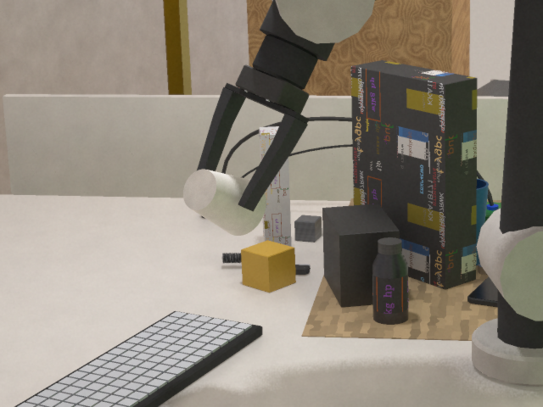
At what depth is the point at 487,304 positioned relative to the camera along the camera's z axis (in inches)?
71.77

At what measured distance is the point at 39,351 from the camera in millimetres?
1735

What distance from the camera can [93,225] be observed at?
7.308ft

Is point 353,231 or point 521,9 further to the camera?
point 353,231

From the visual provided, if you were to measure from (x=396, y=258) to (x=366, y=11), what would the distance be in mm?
377

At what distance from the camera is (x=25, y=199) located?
2386mm

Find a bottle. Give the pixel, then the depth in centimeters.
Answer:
(390, 283), 175.9 centimeters

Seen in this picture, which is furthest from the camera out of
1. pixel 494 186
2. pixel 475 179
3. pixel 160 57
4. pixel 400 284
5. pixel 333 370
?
pixel 160 57

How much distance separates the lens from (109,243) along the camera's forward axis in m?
2.14

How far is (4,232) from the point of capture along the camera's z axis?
221.0 cm

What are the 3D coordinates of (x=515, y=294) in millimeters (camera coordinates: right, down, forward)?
(267, 100, 1554)

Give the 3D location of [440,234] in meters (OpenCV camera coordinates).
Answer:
(0.223, 0.041, 1.872)

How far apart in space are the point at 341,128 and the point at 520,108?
0.97 meters

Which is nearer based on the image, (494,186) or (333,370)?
(333,370)

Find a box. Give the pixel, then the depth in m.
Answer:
(353, 249), 1.818 m

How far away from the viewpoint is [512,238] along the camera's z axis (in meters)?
1.55

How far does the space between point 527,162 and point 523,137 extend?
0.089ft

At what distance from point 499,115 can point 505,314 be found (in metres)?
0.89

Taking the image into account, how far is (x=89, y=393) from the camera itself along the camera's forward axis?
5.136 feet
